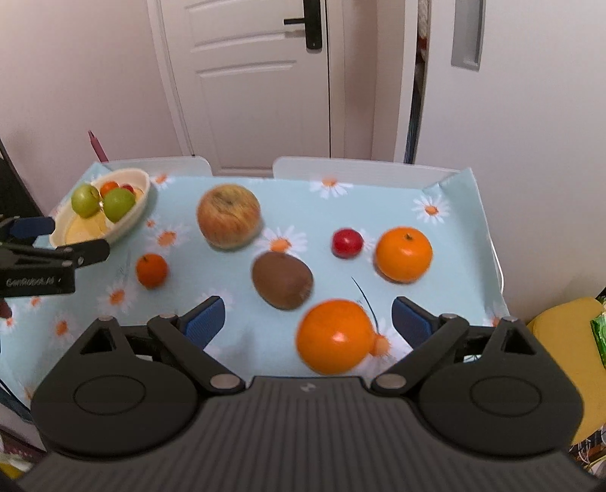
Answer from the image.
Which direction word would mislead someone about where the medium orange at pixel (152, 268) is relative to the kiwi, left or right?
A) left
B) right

B

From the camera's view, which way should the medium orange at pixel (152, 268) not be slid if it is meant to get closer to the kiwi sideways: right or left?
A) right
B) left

B

